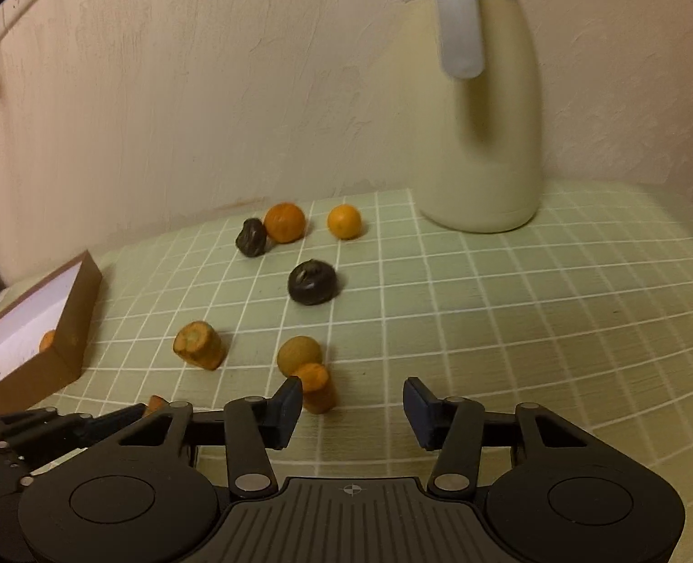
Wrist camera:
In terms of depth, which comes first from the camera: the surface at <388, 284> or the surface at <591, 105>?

The surface at <388, 284>.

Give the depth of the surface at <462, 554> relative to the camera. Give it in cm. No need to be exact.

4cm.

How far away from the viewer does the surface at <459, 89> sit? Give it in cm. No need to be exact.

22cm.

